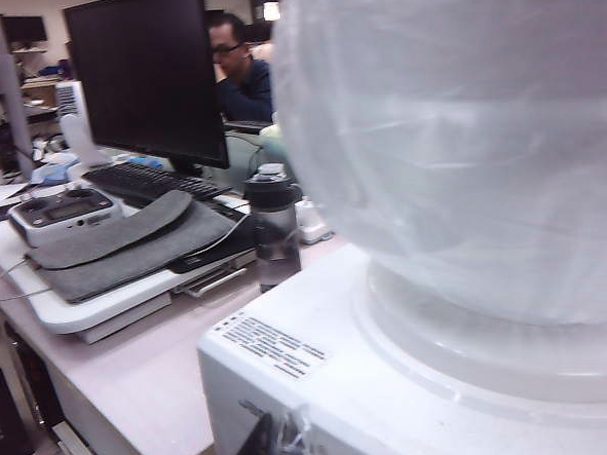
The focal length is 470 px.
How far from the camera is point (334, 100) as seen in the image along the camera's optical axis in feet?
0.62

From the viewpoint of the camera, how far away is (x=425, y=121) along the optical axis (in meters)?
0.17

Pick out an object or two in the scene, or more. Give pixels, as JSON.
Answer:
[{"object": "white water dispenser", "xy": [414, 400]}]

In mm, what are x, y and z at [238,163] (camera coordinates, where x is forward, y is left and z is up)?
(1065, 147, 145)

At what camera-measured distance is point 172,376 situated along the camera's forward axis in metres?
0.58

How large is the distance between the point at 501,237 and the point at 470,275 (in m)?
0.03

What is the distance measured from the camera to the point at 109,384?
1.897ft

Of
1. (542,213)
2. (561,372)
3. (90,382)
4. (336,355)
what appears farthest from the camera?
(90,382)

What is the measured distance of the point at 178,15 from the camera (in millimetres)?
853

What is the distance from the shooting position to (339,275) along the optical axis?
0.35 meters

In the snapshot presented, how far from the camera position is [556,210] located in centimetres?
15.7

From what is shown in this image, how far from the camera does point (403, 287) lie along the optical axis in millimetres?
289

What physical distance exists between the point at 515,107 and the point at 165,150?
0.97 m

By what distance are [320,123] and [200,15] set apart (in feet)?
2.27

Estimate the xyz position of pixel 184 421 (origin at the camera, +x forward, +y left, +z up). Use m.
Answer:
(0.509, 0.129, -0.210)

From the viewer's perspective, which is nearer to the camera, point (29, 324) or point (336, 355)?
point (336, 355)

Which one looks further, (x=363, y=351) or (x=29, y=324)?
(x=29, y=324)

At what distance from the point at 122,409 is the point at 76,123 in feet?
3.37
